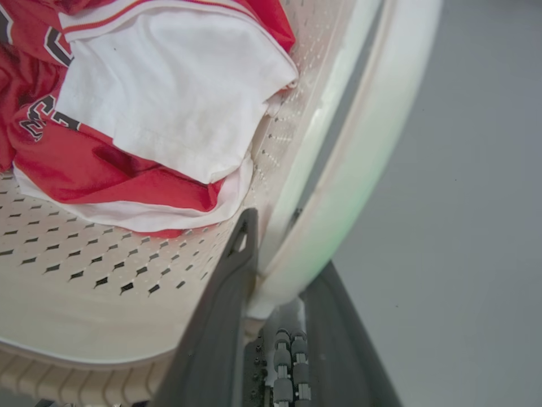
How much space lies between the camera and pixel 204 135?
0.599 feet

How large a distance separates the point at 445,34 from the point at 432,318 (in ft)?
1.304

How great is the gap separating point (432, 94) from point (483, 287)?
0.945 ft

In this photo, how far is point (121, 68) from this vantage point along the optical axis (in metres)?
0.165

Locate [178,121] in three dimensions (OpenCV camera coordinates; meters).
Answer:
(-0.059, -0.052, 0.176)

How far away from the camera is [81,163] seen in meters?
0.176

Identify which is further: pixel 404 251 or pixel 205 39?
pixel 404 251

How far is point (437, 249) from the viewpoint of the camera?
1.310 feet

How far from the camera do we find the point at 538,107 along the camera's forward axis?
1.259 ft

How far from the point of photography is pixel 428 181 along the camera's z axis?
0.394 m

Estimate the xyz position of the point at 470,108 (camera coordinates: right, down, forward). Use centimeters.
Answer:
(27.9, -13.3, 38.3)

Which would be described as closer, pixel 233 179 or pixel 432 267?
pixel 233 179

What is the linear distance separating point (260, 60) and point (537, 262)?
498 mm

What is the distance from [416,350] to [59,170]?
47.9 centimetres

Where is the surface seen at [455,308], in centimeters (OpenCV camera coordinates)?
(26.7, 15.2, 39.9)

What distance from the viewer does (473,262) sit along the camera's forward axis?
40.2 cm

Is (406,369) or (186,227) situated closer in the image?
(186,227)

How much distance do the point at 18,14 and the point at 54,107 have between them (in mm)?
84

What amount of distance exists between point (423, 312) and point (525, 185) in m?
0.238

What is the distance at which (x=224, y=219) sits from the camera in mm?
193

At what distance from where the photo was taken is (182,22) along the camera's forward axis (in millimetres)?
158
